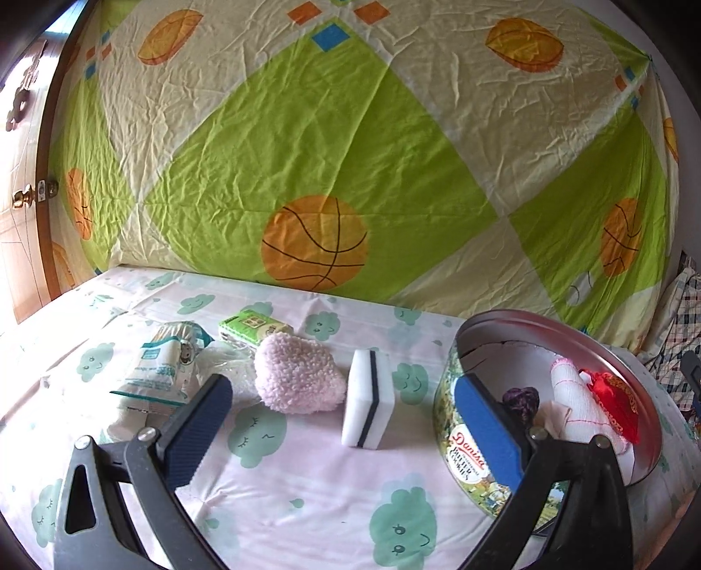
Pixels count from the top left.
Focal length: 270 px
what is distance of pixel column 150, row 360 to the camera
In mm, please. 175 mm
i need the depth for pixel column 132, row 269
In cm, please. 41.8 cm
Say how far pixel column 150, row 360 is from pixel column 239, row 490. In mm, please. 124 mm
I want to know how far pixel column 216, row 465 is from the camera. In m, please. 0.145 m
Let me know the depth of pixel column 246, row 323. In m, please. 0.267 m
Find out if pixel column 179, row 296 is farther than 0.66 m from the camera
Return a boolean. False
